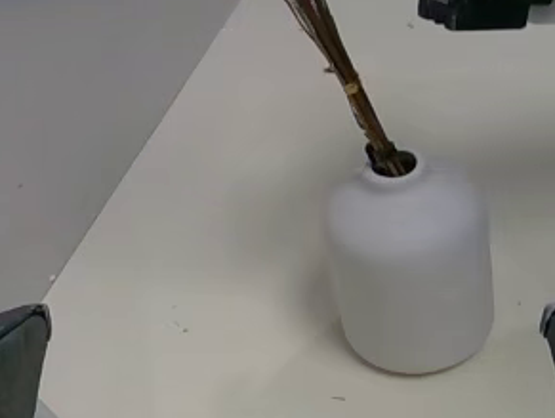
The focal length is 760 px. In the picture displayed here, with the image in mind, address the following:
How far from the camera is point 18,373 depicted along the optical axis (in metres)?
0.087

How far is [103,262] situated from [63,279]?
0.091ft

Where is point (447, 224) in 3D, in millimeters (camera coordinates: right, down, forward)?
(67, 7, 308)

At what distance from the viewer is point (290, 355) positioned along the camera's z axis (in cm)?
37.9

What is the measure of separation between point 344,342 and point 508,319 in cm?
7.9

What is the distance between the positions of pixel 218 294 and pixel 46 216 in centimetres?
17.8

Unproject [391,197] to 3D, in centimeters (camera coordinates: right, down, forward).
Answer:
(4.5, -0.4, 30.6)

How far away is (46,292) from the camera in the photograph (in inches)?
18.35

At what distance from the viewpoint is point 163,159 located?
0.562 metres

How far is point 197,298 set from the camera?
0.430m

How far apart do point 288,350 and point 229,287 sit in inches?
2.58

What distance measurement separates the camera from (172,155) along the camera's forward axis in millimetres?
564

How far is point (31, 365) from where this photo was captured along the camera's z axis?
0.092 meters

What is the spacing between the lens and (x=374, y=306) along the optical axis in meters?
0.325

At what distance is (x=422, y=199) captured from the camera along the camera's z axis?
306 mm

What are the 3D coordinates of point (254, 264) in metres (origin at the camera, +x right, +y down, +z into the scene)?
(-0.014, 0.033, 0.441)
